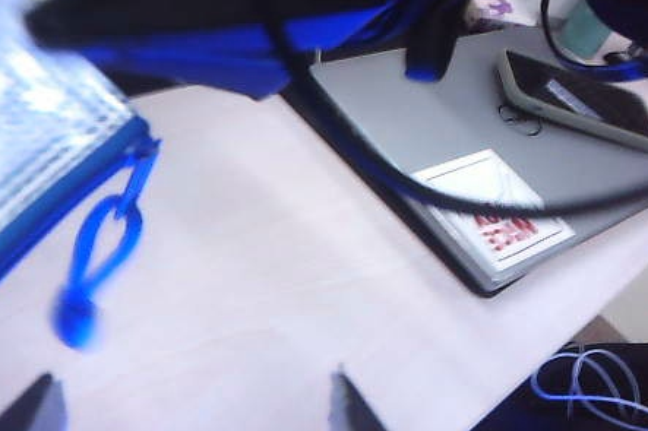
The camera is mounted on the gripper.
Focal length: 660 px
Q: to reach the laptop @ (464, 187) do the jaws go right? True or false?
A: True.
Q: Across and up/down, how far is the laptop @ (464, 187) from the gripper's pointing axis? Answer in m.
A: Right 0.160 m, then down 0.199 m.
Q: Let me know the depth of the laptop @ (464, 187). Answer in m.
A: 0.497 m.
